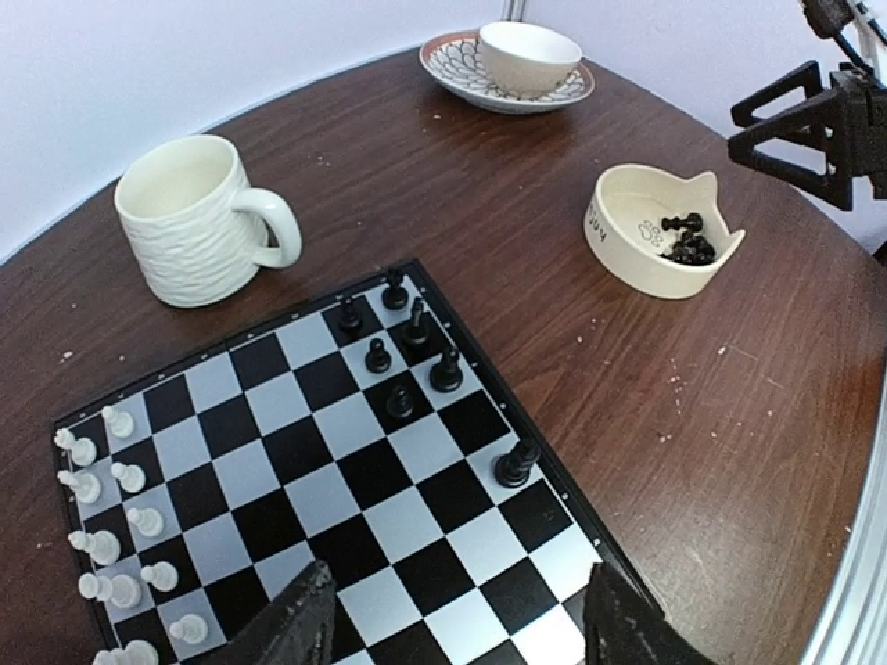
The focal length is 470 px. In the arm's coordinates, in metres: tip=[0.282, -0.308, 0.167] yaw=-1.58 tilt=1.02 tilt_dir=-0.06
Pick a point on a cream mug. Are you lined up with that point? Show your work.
Cream mug: pixel (191, 214)
Going straight down, the gripper lands at: (435, 608)
Gap right in the picture ≈ -0.156 m
Gap up in the picture ≈ 0.192 m
Picture right, in the arm's axes = (cos(yaw), sin(yaw)) = (cos(-1.58), sin(-1.58)) = (-0.009, -1.000)
Picture up, in the arm's axes = (-sin(yaw), cos(yaw)) = (1.000, -0.009)
Move = gap right × picture right + gap up × picture up = -0.156 × (-0.009, -1.000) + 0.192 × (1.000, -0.009) = (0.193, 0.154) m
Goal = tip + move = (0.282, -0.308) + (0.193, 0.154) = (0.475, -0.154) m
Distance to move = √(0.193² + 0.154²) = 0.247 m
Lined up (within 0.02 m)? 0.247 ≥ 0.02, so no
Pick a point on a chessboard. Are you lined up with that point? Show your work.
Chessboard: pixel (291, 446)
Going straight down, the gripper lands at: (435, 608)
Gap right in the picture ≈ -0.081 m
Gap up in the picture ≈ 0.080 m
Picture right, in the arm's axes = (cos(yaw), sin(yaw)) = (cos(-1.58), sin(-1.58)) = (-0.009, -1.000)
Picture up, in the arm's axes = (-sin(yaw), cos(yaw)) = (1.000, -0.009)
Move = gap right × picture right + gap up × picture up = -0.081 × (-0.009, -1.000) + 0.080 × (1.000, -0.009) = (0.081, 0.080) m
Goal = tip + move = (0.282, -0.308) + (0.081, 0.080) = (0.363, -0.228) m
Distance to move = √(0.081² + 0.080²) = 0.114 m
Lined up (within 0.02 m)? 0.114 ≥ 0.02, so no
